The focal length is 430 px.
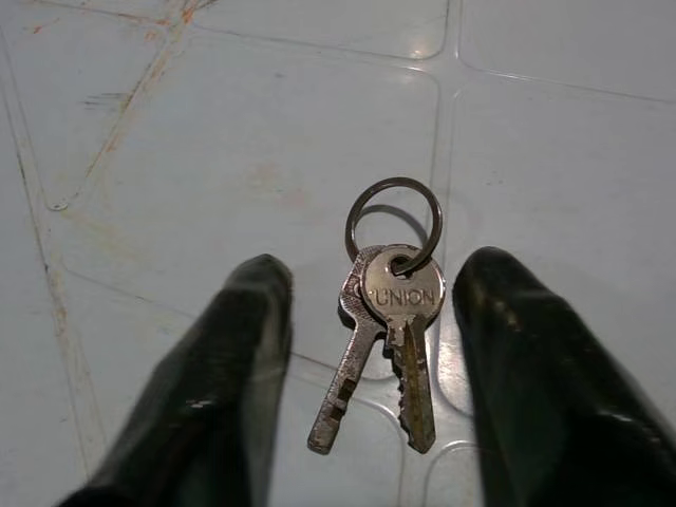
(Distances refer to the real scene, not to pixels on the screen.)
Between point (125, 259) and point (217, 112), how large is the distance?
6.0cm

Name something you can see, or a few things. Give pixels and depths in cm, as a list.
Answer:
- table (210, 128): 14.4 cm

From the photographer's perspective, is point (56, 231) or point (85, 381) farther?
point (56, 231)

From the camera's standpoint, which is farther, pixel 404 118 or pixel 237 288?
pixel 404 118

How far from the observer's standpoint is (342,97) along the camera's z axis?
146mm

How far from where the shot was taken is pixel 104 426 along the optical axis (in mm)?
97

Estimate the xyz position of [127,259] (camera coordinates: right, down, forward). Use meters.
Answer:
(-0.059, 0.003, 0.120)

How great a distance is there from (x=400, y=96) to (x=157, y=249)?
0.091m

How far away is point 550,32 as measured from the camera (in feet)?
0.505

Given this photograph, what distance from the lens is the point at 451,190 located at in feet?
0.400

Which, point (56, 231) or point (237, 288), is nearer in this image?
point (237, 288)

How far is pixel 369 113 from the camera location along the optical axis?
141mm

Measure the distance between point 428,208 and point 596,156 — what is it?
53 millimetres

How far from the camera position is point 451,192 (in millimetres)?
121

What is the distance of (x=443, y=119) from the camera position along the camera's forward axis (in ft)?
0.448

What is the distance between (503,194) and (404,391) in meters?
0.061

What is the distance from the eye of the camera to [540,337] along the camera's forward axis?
7.1cm

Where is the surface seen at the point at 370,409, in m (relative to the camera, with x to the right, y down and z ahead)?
(0.007, 0.036, 0.094)
